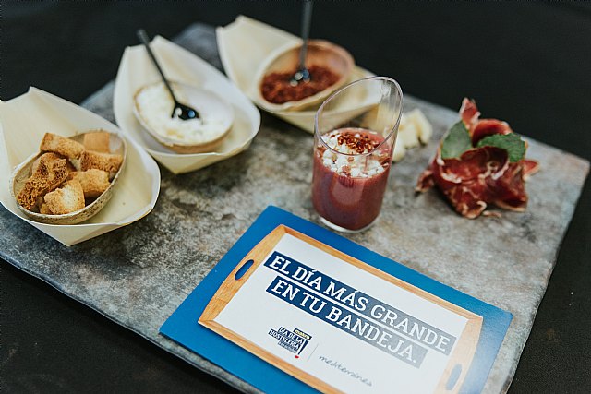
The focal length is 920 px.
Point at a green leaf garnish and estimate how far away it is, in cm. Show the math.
Location: (506, 145)
Opposite edges: (482, 138), (524, 150)
Size in the image = √((524 − 482)² + (150 − 138)²) = 44 px
Real size ≈ 2.8 cm
Distance = focal length × real size / size in the image = 920 × 2.8 / 44 = 58.5 cm
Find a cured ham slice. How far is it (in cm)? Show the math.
Location: (479, 171)
Opposite edges: (440, 147), (526, 204)
Size in the image = √((526 − 440)² + (204 − 147)²) = 103 px
Real size ≈ 6.7 cm
Distance = focal length × real size / size in the image = 920 × 6.7 / 103 = 59.8 cm
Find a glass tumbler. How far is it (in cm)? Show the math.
Location: (355, 152)
Opposite edges: (338, 230), (371, 77)
Size in the image = √((371 − 338)² + (230 − 77)²) = 157 px
Real size ≈ 9.6 cm
Distance = focal length × real size / size in the image = 920 × 9.6 / 157 = 56.3 cm
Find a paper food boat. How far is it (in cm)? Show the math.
Location: (268, 45)
Opposite edges: (216, 32), (358, 113)
Size in the image = √((358 − 216)² + (113 − 32)²) = 163 px
Real size ≈ 12.2 cm
Distance = focal length × real size / size in the image = 920 × 12.2 / 163 = 68.9 cm
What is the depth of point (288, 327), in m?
0.518
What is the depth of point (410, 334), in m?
0.518
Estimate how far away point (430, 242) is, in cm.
57.5
